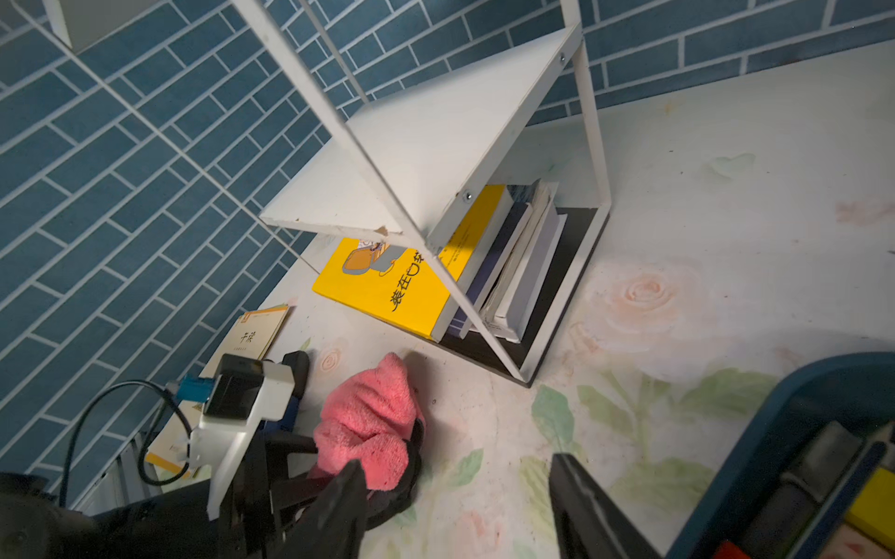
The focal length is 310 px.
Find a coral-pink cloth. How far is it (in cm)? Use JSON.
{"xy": [371, 410], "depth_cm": 27.6}
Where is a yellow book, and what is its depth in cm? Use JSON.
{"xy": [377, 278], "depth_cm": 31.6}
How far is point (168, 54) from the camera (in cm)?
57.1
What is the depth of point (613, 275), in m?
0.30
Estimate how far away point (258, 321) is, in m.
0.59
